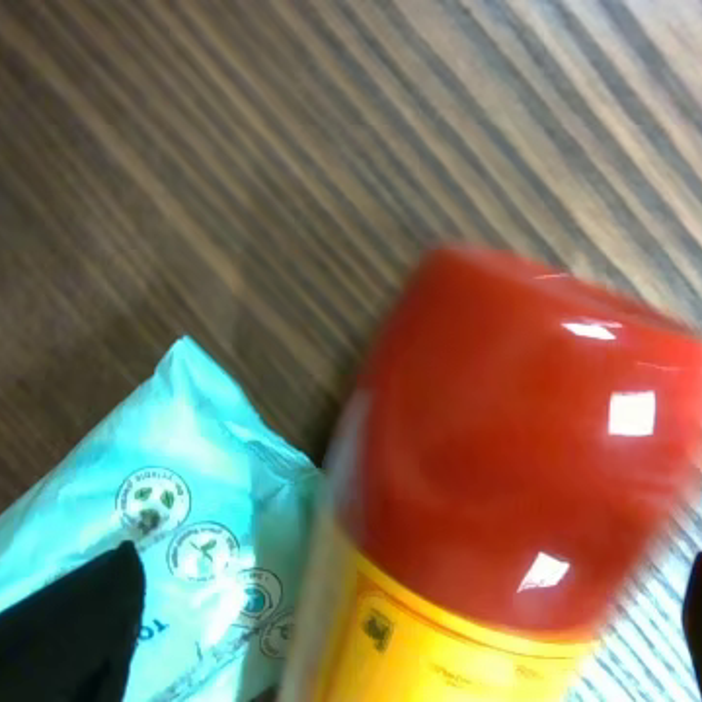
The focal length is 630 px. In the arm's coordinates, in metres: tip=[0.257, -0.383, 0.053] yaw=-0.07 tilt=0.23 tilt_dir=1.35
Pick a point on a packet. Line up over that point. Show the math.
Packet: pixel (182, 480)
Where the gripper would land: (409, 516)
Error right in the picture ≈ -0.047 m
Error up in the picture ≈ 0.001 m
Picture right, in the arm's axes = (cos(yaw), sin(yaw)) = (cos(-0.07), sin(-0.07)) = (0.998, -0.070)
Picture up, in the arm's axes = (-sin(yaw), cos(yaw)) = (0.070, 0.998)
Move = error right · picture right + error up · picture up = -0.047 · (0.998, -0.070) + 0.001 · (0.070, 0.998) = (-0.047, 0.004) m
New position = tip + move = (0.257, -0.383) + (-0.047, 0.004) = (0.210, -0.379) m
Length of the move = √((-0.047)² + 0.004²) = 0.047 m
Lined up before moving (within 0.02 m)? 0.047 ≥ 0.02, so no
